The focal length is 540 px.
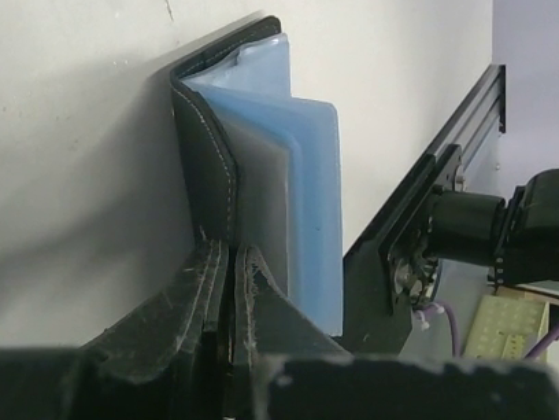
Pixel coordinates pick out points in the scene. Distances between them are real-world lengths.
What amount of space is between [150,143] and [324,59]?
141mm

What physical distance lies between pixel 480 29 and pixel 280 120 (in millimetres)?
502

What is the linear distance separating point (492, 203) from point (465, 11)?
0.667ft

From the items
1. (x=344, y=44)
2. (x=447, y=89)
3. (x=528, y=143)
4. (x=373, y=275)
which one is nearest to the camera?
(x=344, y=44)

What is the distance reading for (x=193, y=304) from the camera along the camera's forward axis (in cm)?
9.6

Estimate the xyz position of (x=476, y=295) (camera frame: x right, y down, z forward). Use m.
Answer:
(0.262, 0.114, 0.732)

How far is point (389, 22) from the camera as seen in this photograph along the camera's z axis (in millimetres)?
375

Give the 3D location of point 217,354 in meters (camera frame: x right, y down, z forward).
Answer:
(-0.010, 0.023, 0.084)

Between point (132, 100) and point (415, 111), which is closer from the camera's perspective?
point (132, 100)

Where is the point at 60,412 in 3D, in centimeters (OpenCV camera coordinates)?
(-1.3, 1.2, 3.1)

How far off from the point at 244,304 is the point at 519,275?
39.3cm

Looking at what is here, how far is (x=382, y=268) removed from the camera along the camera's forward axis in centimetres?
42.1

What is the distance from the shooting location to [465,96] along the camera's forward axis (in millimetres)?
588

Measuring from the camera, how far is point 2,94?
0.148 m

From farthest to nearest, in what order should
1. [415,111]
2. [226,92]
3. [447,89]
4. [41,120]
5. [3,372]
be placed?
[447,89], [415,111], [226,92], [41,120], [3,372]

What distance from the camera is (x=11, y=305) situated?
16.1cm

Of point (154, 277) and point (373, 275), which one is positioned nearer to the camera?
point (154, 277)

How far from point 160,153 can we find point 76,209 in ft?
0.144

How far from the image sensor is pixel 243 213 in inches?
6.80

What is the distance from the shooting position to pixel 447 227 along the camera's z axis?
0.465 metres

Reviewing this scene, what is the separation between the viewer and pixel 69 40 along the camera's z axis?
16.4 cm

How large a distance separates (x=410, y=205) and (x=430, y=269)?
9.2 cm

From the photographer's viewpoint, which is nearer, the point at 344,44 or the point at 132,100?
the point at 132,100
